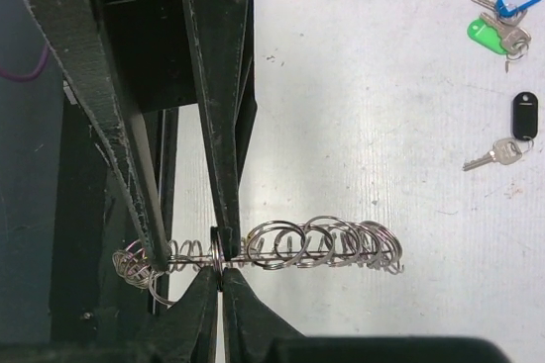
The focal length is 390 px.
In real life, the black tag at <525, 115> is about 0.048 metres long.
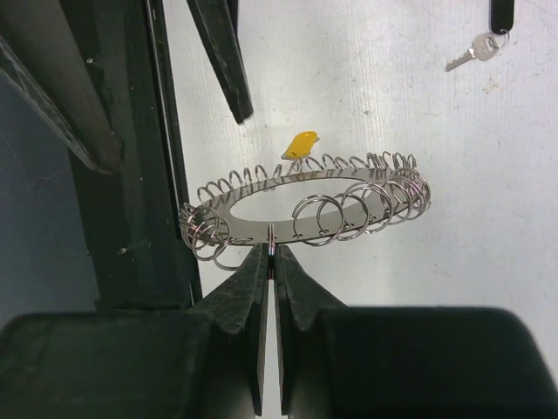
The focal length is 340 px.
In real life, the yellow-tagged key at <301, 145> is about 0.040 metres long.
